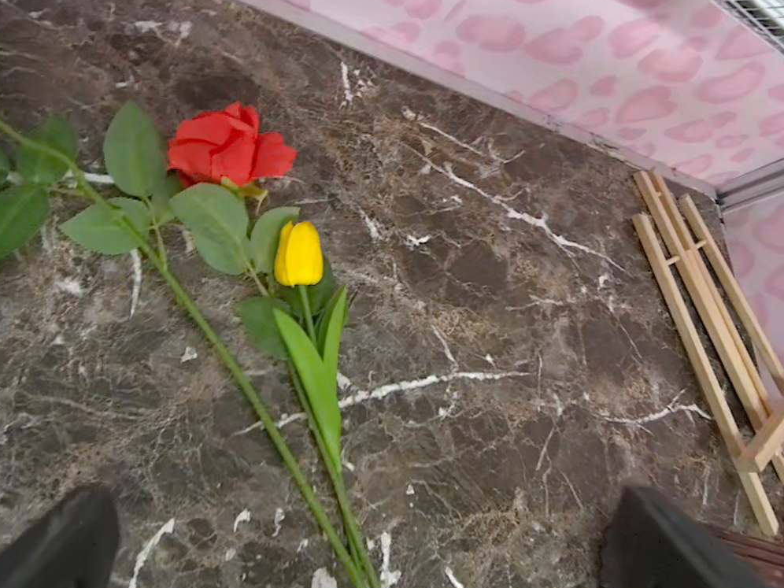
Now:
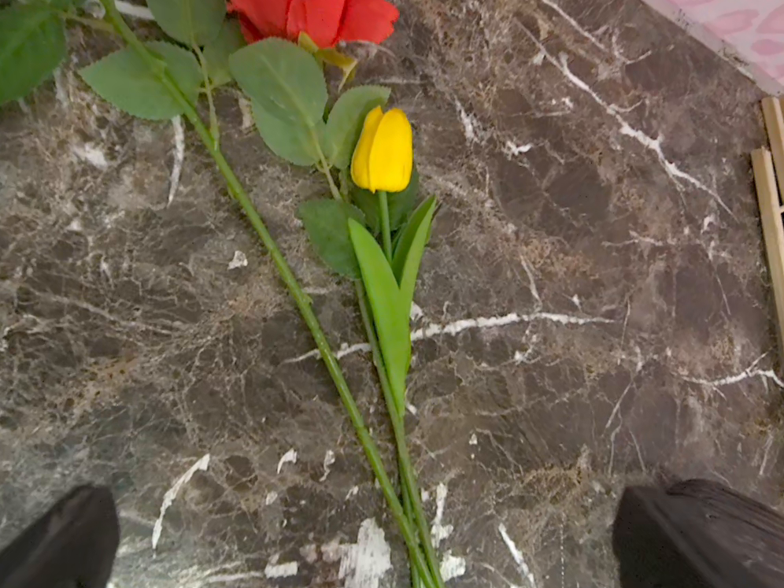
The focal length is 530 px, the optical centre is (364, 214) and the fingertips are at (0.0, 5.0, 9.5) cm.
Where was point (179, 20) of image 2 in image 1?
[131, 181]
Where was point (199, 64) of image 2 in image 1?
[148, 209]
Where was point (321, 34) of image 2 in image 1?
[237, 176]
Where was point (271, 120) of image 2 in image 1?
[208, 243]
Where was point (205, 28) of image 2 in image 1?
[152, 183]
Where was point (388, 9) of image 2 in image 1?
[287, 152]
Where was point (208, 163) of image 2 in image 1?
[160, 282]
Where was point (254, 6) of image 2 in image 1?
[187, 163]
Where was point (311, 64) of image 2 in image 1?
[232, 198]
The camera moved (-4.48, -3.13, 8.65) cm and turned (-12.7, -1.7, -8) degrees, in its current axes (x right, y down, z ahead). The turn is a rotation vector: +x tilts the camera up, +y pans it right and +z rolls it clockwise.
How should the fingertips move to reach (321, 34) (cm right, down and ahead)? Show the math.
In image 1: (237, 176)
Lens distortion: small
With the camera's turn undone = (237, 176) rotated by (12.7, 1.7, 8) degrees = (263, 38)
Parallax in x = 263 - 321 = -58 px
Pixels from centre = 263 - 364 = -101 px
Depth = (focal length * move right - pixels from centre * move ahead) / parallax = (530 * (-4.48) - (-101) * 8.65) / (-58) = (-2374.4 - (-873.65)) / (-58) = -1500.75 / (-58) = 25.9 cm
Right of the camera ≈ -2.1 cm
Down from the camera ≈ -8.3 cm
From the fingertips = (right, down, depth) - fingertips = (-2.1, -8.3, 25.9) - (0.0, 5.0, 9.5) = (-2.1, -13.3, 16.4) cm
Is that point where the fingertips would close? no
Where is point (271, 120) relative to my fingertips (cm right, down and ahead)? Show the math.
In image 1: (208, 243)
Lens distortion: small
With the camera's turn undone = (208, 243) rotated by (12.7, 1.7, 8) degrees = (228, 104)
Parallax in x = 228 - 271 = -43 px
Pixels from centre = 228 - 364 = -136 px
Depth = (focal length * move right - pixels from centre * move ahead) / parallax = (530 * (-4.48) - (-136) * 8.65) / (-43) = (-2374.4 - (-1176.4)) / (-43) = -1198 / (-43) = 27.9 cm
Right of the camera ≈ -4.8 cm
Down from the camera ≈ -4.6 cm
From the fingertips = (right, down, depth) - fingertips = (-4.8, -4.6, 27.9) - (0.0, 5.0, 9.5) = (-4.8, -9.6, 18.4) cm
Is that point where the fingertips would close? no
